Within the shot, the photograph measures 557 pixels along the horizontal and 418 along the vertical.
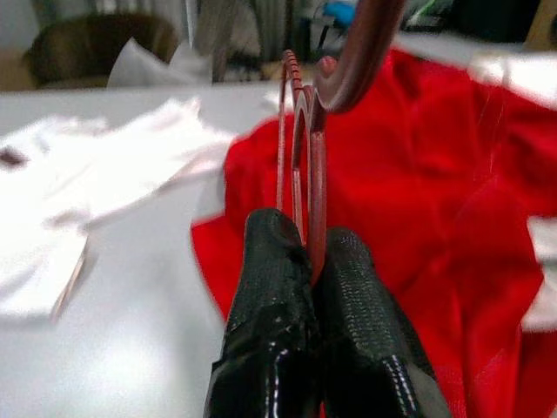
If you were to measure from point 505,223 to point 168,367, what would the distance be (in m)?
0.200

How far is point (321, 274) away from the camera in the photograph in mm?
73

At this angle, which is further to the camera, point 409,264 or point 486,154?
point 486,154

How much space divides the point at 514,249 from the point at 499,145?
0.127 metres

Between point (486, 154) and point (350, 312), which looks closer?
point (350, 312)

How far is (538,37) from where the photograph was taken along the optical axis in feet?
3.161

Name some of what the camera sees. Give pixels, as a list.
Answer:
- red wire hanger [299,131]

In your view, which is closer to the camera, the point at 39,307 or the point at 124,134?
the point at 39,307

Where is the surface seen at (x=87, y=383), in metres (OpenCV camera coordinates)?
(-0.101, 0.095, 0.189)

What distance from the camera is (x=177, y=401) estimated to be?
18.2 cm

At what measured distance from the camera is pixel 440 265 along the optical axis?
0.196m

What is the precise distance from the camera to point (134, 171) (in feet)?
1.232

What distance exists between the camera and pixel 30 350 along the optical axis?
8.05 inches

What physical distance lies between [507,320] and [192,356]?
166 mm

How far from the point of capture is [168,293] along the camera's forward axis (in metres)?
0.243

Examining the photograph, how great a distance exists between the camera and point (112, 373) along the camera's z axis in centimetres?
19.4

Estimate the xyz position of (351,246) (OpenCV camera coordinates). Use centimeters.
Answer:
(1.6, 0.9, 7.5)

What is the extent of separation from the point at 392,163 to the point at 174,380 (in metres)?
0.192
